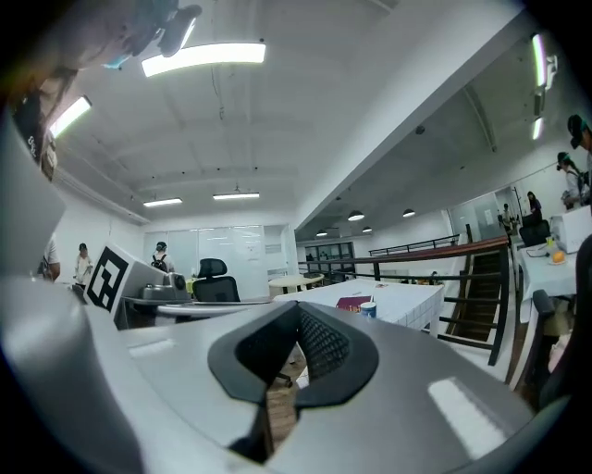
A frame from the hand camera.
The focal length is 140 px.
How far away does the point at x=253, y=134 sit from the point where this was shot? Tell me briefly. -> Somewhere near 2.61m.
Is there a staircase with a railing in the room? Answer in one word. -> Yes
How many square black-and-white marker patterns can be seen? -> There is one square black-and-white marker pattern.
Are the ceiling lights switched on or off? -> The ceiling lights are switched on.
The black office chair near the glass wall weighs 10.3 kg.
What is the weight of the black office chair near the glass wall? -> The black office chair weighs 10.3 kg.
